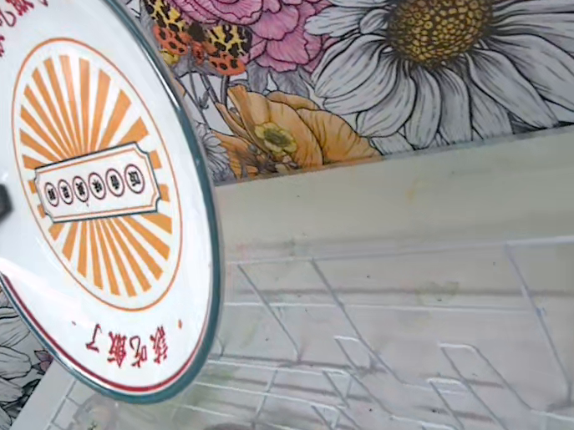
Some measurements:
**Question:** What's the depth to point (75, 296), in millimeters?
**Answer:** I'd say 284 millimeters.

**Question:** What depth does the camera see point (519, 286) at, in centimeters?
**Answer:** 47.1 centimeters, roughly.

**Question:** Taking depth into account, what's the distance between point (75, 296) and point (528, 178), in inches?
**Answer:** Roughly 16.5 inches.

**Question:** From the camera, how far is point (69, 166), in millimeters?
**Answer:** Roughly 254 millimeters from the viewpoint.

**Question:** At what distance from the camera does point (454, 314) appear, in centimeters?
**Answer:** It's 49.3 centimeters away.

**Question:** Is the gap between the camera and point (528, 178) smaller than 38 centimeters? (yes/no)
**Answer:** no

